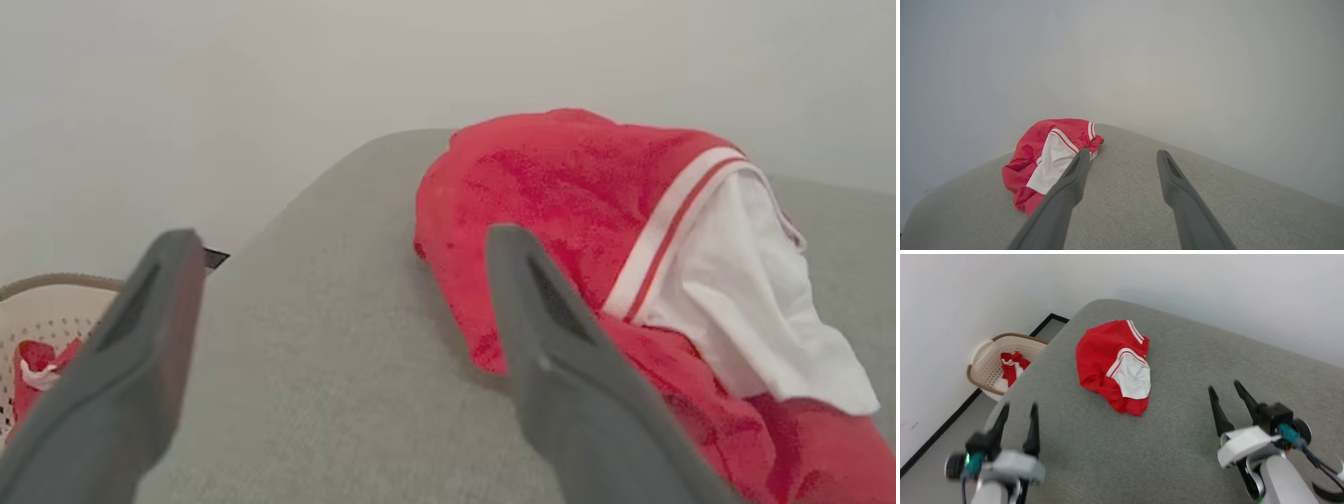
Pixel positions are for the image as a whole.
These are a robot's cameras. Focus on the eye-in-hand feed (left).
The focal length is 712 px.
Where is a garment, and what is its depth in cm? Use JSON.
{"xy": [592, 210], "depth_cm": 33.2}
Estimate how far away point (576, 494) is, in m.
0.07
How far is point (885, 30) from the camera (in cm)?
56.9
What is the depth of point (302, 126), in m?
0.84
